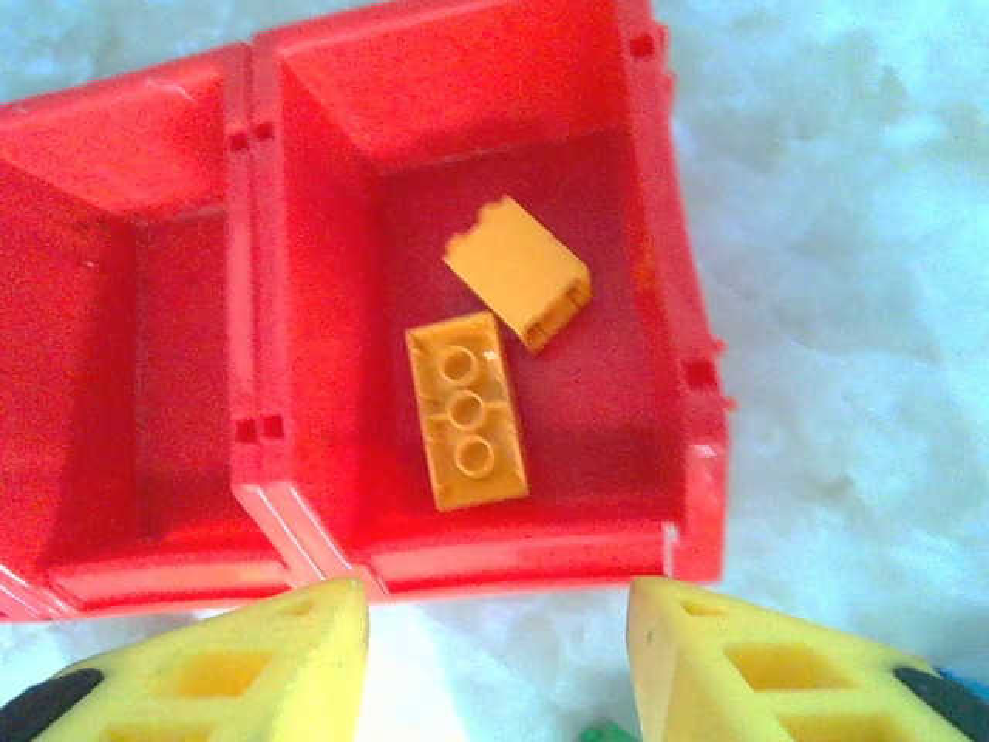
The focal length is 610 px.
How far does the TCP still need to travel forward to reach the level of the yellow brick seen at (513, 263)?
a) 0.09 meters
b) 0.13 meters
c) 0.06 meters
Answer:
b)
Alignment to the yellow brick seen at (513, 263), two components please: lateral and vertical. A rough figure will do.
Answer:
0.01 meters to the right, 0.02 meters up
